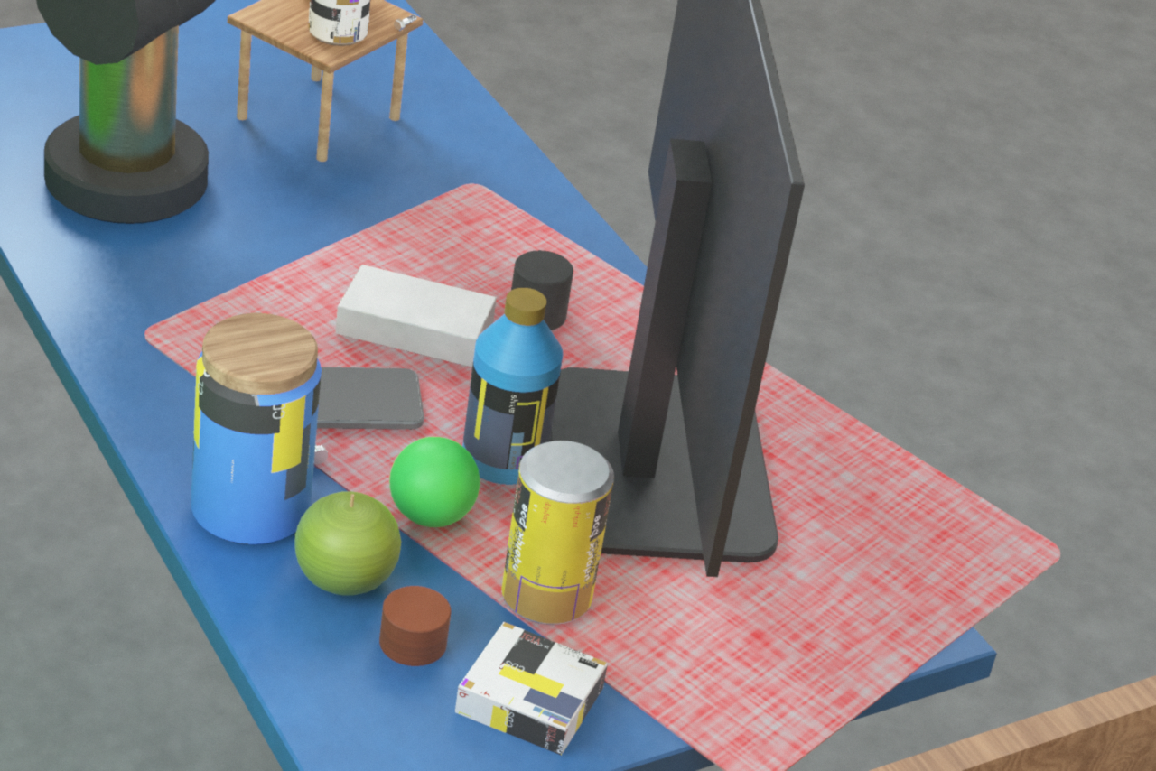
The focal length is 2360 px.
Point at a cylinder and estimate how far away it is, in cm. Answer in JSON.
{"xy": [546, 280], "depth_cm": 194.3}
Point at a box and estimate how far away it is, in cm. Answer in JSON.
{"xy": [531, 688], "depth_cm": 159.8}
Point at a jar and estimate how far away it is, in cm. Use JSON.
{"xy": [255, 428], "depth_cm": 164.4}
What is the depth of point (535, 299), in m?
1.743
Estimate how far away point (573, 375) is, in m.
1.911
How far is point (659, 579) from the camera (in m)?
1.741
